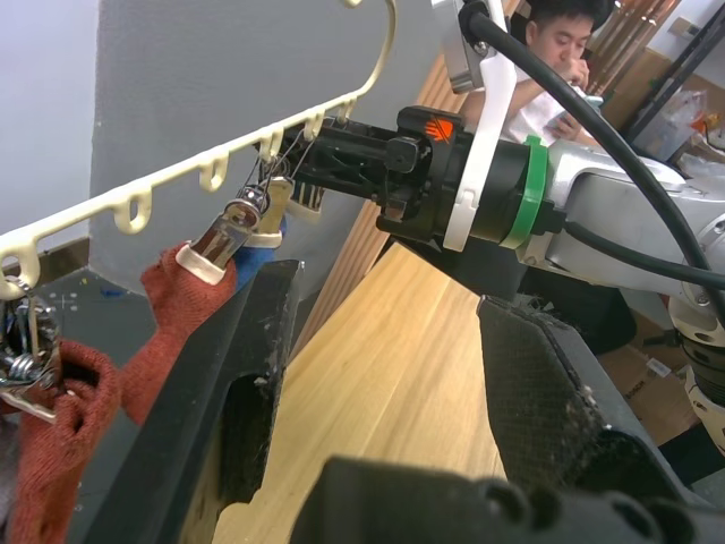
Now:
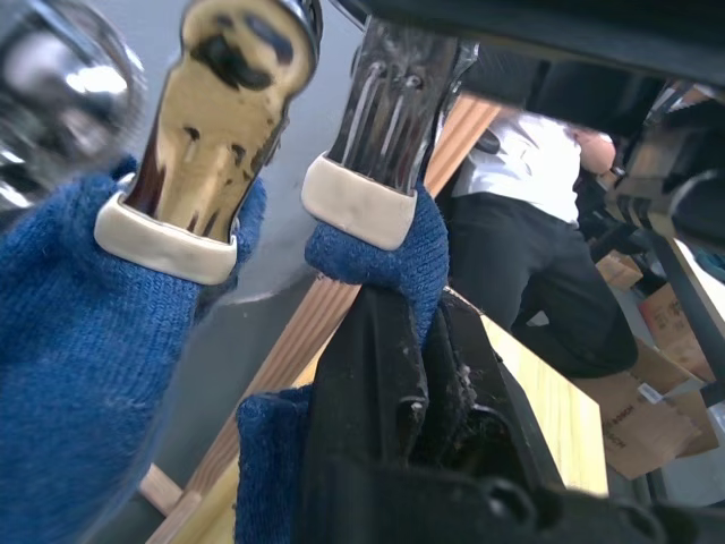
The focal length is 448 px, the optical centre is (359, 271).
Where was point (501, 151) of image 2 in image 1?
hidden
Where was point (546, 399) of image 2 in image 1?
hidden
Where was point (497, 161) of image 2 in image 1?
hidden
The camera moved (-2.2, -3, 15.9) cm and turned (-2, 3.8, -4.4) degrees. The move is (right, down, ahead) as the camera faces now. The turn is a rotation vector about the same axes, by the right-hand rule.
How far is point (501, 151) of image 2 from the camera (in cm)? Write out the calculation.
Same point in image 1: hidden, so can't triangulate
Depth by eye: about 99.6 cm
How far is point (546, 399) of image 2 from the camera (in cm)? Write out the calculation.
Same point in image 1: hidden, so can't triangulate
Depth by eye: about 45.7 cm
